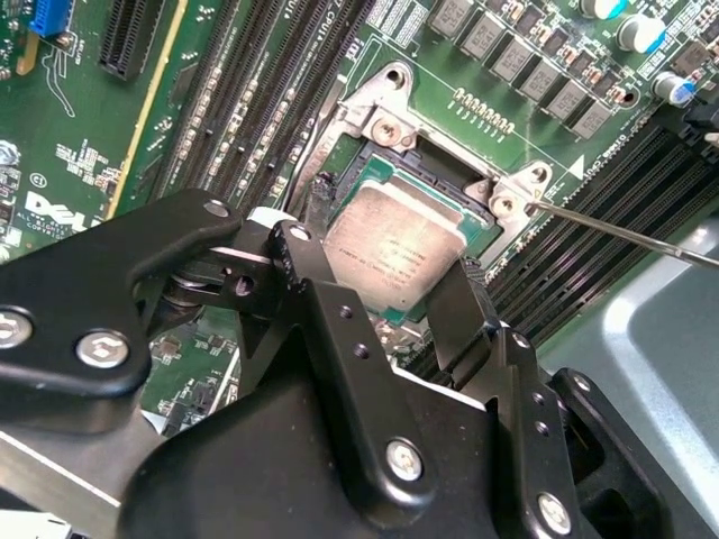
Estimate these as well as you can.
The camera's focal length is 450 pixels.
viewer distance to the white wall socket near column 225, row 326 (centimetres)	not found
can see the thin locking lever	yes
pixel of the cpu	column 397, row 241
